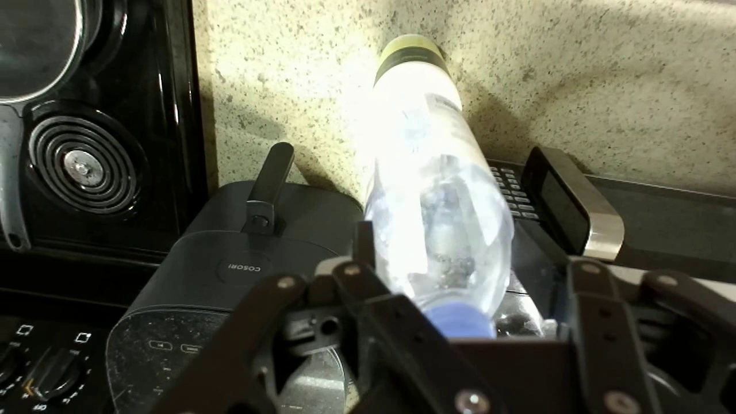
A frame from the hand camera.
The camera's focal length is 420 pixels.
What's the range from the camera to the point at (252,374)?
approx. 86 mm

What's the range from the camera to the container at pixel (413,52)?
approx. 414 mm

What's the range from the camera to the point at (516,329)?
approx. 409 mm

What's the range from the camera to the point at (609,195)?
approx. 525 mm

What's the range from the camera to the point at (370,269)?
approx. 124 mm

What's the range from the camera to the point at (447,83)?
approx. 358 mm

